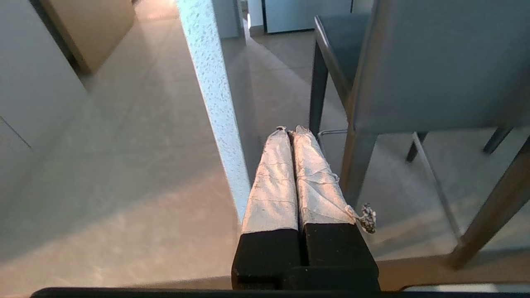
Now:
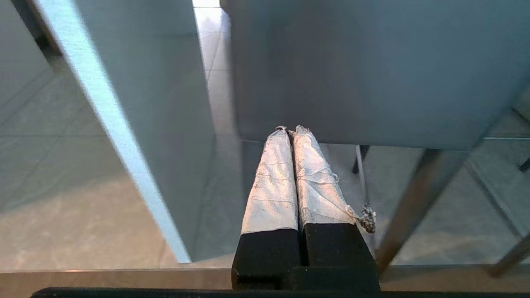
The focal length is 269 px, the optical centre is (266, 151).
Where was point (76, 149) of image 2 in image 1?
[126, 164]
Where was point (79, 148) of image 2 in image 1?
[128, 163]
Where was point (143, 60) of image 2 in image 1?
[239, 65]
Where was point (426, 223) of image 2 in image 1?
hidden
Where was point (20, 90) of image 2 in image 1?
[61, 111]
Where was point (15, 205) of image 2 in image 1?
[80, 223]
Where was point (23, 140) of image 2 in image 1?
[73, 159]
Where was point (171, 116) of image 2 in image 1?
[249, 120]
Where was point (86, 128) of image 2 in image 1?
[130, 142]
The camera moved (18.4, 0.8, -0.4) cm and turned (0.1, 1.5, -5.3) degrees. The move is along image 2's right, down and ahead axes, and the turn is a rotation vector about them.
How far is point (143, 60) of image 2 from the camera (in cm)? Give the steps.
Match in image 1: (239, 65)
Lens distortion: small
Corrected for the turn = (239, 65) rotated by (-0.1, -1.5, 5.3) degrees = (240, 63)
Disparity in x = 240 - 143 = 97 px
Pixels from centre = 240 - 266 = -26 px
Depth = (focal length * move right - pixels from centre * move ahead) / disparity = (269 * 18.4 - (-26) * (-0.4)) / 97 = (4949.6 - 10.4) / 97 = 4939.2 / 97 = 50.9 cm
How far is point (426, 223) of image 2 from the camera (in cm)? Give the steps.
Match in image 1: hidden, so can't triangulate
Depth: about 95.0 cm
